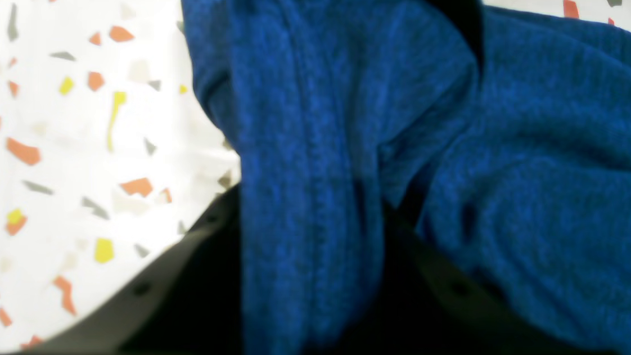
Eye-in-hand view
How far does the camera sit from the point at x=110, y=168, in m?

It's about 0.131 m away.

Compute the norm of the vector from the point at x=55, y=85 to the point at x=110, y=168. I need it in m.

That's roughly 0.043 m.

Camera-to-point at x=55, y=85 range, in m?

The camera is 0.130 m from the point at x=55, y=85.

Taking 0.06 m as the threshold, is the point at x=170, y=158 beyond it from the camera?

Yes

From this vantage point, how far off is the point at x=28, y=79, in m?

It's roughly 0.130 m from the lens.

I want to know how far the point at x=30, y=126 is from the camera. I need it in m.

Close to 0.129 m.

